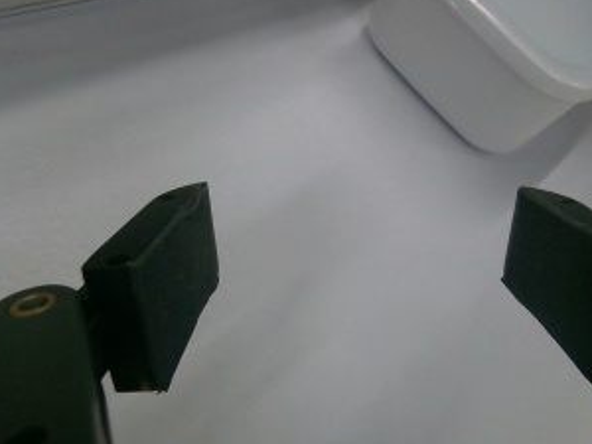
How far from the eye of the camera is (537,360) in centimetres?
18.4

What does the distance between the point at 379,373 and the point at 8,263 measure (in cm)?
13.8

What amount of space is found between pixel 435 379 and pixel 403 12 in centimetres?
17.9

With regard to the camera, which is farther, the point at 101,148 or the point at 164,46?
the point at 164,46

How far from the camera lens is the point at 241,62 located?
0.716 ft

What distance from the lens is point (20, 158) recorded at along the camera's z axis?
170mm

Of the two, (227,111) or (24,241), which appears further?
(227,111)

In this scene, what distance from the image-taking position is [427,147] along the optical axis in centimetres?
22.5

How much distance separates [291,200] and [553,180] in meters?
0.161

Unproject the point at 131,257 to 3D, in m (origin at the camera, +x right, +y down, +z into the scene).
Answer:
(-0.027, 0.006, 0.073)

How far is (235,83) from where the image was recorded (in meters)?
0.211

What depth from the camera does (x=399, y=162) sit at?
8.47 inches

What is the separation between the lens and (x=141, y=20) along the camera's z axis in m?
0.214

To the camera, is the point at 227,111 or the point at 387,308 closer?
the point at 387,308

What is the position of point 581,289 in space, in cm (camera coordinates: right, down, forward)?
(5.5, 1.3, 7.8)

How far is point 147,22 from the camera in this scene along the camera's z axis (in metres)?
0.214

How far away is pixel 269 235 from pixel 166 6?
0.133m

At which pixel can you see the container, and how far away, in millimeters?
(516, 54), 173 millimeters
